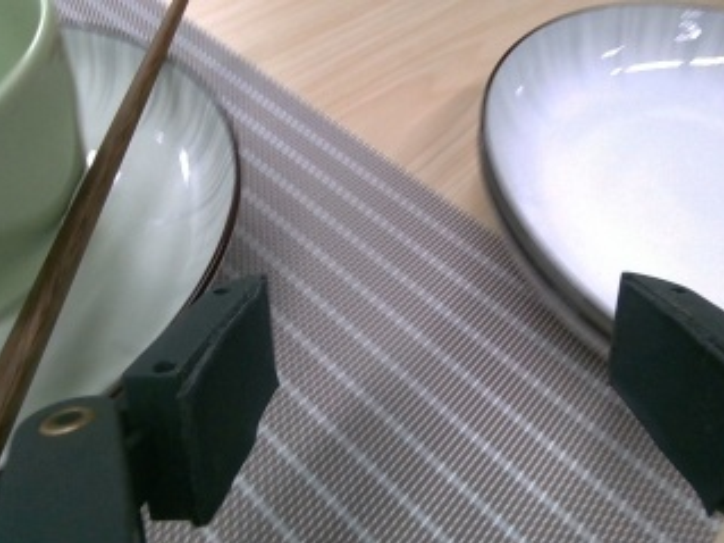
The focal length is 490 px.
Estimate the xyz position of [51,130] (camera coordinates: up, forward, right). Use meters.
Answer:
(0.032, 0.115, -0.070)

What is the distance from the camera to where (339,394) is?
0.144 metres

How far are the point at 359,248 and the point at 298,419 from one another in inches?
2.43

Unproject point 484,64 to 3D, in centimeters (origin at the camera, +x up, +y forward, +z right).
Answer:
(10.1, 23.6, 6.0)

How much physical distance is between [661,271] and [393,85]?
0.453 ft

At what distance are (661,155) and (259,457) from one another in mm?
185

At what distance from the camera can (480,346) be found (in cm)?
15.2

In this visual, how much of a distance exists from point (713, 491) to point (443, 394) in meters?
0.083

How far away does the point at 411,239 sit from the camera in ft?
0.573

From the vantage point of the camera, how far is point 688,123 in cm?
19.7

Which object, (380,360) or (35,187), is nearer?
(35,187)

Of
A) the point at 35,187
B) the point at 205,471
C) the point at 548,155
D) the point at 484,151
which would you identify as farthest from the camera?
the point at 548,155

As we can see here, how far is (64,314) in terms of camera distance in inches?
6.07

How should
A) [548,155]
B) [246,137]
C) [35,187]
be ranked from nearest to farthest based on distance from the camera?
[35,187] → [548,155] → [246,137]

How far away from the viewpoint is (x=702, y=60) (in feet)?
0.646

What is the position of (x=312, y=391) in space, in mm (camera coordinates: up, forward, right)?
(-35, 144, -14)

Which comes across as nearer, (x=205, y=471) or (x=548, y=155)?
(x=205, y=471)

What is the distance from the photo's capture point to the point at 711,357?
65mm

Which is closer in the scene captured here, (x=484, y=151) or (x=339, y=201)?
(x=484, y=151)

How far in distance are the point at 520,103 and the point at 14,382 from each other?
0.551 ft

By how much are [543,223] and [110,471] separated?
14.4 centimetres

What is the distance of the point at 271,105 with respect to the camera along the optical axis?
8.44 inches

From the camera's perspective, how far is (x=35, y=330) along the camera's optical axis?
0.356 ft
